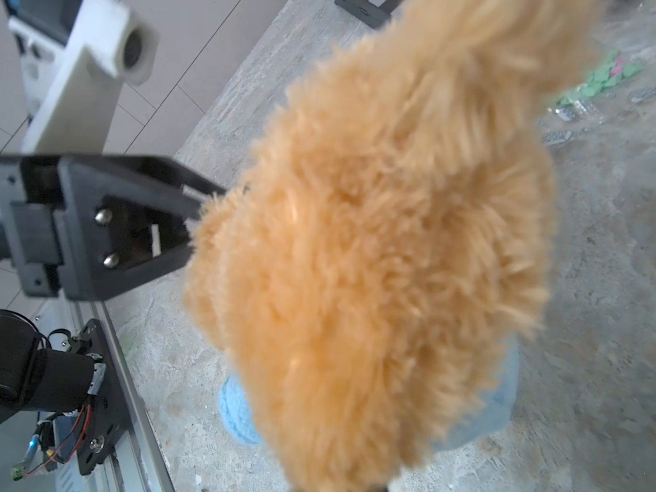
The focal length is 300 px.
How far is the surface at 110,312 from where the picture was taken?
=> around 17.7 inches
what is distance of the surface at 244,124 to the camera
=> around 19.2 inches
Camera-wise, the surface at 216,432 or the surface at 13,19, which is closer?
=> the surface at 13,19
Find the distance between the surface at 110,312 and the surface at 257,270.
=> around 19.8 inches
